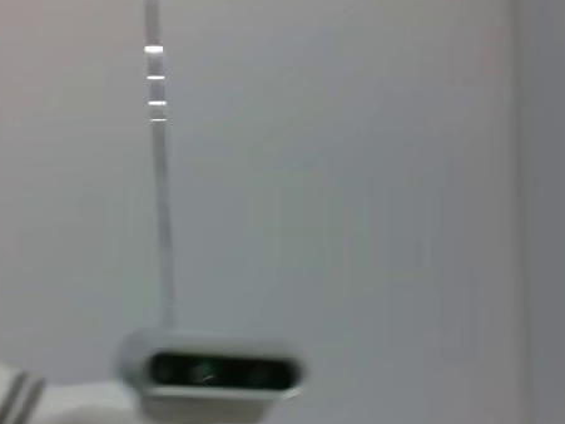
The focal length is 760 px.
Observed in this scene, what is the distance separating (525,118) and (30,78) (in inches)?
20.05

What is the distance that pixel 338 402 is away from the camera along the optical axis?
819 millimetres

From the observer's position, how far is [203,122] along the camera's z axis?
78.2 cm

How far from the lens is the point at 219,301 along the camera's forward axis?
2.582ft

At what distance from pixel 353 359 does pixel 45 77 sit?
430mm

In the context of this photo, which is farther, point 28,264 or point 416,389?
point 416,389

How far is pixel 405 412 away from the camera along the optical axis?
837 millimetres

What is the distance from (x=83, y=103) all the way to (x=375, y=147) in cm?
30.7

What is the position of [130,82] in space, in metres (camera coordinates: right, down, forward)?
(-0.151, -0.129, 0.761)

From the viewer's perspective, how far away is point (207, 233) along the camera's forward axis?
0.783m

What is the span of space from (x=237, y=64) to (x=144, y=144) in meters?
0.127

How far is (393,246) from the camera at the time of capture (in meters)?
0.832

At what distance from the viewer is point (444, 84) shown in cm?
84.4

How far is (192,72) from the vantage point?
0.778m

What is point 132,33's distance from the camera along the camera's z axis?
2.497 ft

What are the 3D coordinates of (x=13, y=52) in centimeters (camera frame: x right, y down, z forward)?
(-25.7, -15.2, 73.4)

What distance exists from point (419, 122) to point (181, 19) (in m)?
0.276

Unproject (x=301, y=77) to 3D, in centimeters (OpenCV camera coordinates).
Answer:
(2.0, -14.1, 80.7)
